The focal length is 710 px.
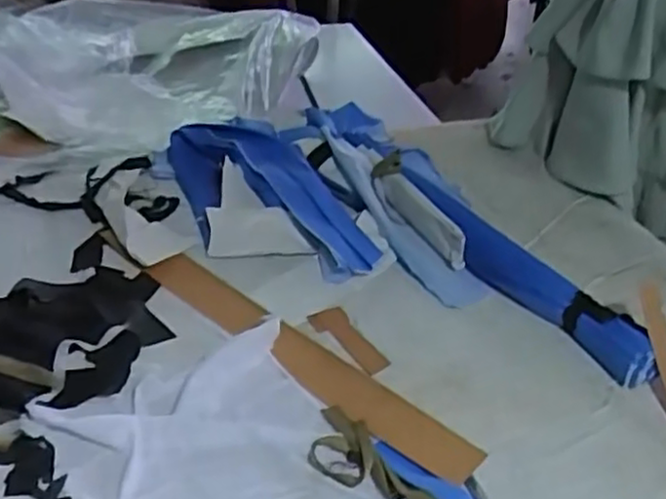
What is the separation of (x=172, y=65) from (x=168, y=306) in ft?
2.312

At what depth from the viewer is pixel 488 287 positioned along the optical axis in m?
0.800

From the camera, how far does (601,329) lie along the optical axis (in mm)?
722

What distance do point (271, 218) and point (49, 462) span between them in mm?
371

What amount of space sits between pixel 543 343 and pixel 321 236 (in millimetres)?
272

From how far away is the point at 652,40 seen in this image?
2.873 feet

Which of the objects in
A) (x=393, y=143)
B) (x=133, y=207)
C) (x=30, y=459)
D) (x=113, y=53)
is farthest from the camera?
(x=113, y=53)

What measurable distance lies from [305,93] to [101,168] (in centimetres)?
59.5

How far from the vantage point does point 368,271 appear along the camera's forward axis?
0.803 metres

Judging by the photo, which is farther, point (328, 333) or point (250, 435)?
point (328, 333)

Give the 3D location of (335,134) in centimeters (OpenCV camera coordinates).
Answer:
(0.4, -16.3, 100.4)

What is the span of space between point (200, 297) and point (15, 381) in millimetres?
213

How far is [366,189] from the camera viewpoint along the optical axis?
2.946 feet

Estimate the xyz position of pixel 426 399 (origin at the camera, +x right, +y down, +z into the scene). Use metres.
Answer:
(0.089, 0.142, 0.670)

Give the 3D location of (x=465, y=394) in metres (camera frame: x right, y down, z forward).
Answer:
(0.128, 0.140, 0.681)

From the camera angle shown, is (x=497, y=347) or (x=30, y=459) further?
(x=497, y=347)

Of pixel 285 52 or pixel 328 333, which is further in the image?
pixel 285 52

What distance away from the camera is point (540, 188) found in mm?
1020

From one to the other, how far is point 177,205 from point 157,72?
1.687ft

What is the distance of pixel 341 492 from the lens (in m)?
0.573

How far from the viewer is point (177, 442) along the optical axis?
0.596 meters

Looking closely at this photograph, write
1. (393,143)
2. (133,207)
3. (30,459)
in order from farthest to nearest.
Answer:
(393,143) → (133,207) → (30,459)

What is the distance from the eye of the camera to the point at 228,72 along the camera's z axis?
4.176 ft
